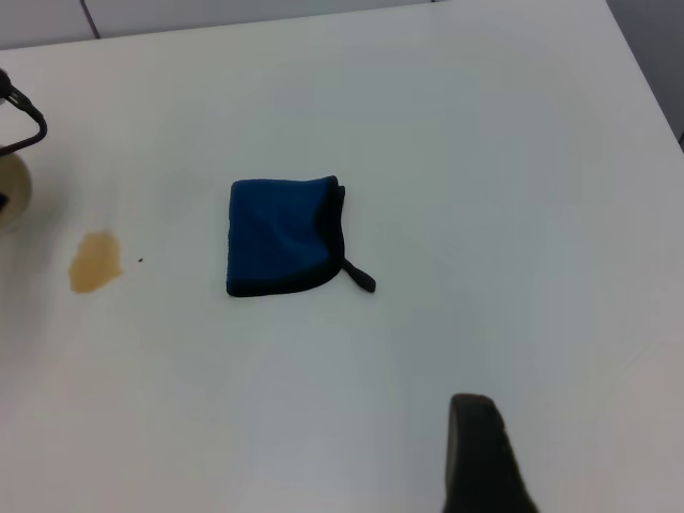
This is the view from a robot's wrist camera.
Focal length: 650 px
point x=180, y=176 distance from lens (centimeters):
66.0
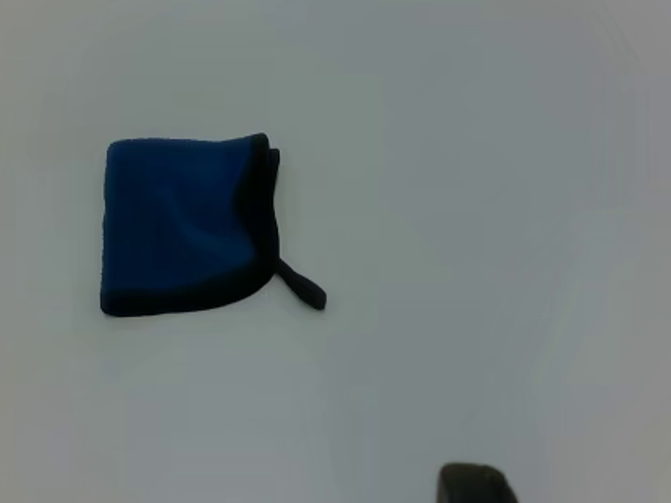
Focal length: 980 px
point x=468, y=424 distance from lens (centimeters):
52.2
